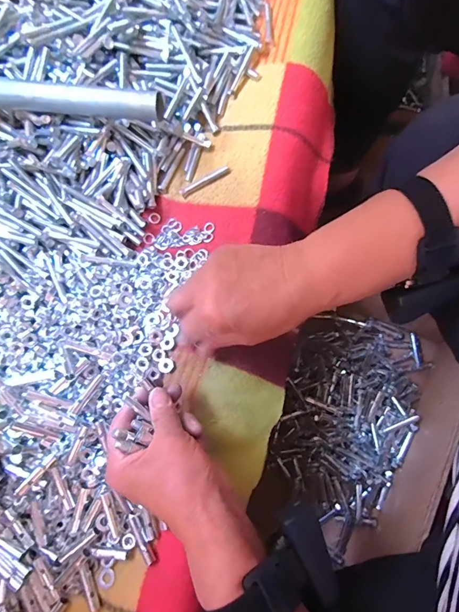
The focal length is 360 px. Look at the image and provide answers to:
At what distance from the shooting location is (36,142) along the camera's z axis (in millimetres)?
401

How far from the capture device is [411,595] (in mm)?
293

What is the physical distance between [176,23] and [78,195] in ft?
0.726

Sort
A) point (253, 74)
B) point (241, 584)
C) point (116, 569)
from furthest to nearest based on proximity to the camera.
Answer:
1. point (253, 74)
2. point (116, 569)
3. point (241, 584)

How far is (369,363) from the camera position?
0.551 m

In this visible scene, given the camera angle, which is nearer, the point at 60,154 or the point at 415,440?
the point at 60,154

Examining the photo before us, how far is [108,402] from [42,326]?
0.326ft

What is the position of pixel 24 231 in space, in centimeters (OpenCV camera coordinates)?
(-20.7, -7.2, 38.9)

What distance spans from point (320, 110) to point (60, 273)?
0.346 meters

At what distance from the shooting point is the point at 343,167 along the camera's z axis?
76.6 cm

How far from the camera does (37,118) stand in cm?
39.4

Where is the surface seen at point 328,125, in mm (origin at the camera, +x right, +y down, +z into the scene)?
(119, -211, 458)

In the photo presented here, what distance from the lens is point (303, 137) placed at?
1.390 ft

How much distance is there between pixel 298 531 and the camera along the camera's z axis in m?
0.260

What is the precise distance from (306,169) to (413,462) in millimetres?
392

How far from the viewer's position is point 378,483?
494 mm

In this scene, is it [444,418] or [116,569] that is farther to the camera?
[444,418]

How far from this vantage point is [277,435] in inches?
21.63

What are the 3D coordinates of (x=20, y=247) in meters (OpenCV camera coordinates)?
(-0.215, -0.057, 0.395)

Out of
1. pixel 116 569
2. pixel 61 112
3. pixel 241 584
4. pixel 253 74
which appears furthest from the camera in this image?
pixel 253 74

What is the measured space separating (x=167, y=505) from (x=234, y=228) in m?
0.268

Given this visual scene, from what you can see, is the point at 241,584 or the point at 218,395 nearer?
the point at 241,584

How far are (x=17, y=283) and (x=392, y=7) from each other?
520mm
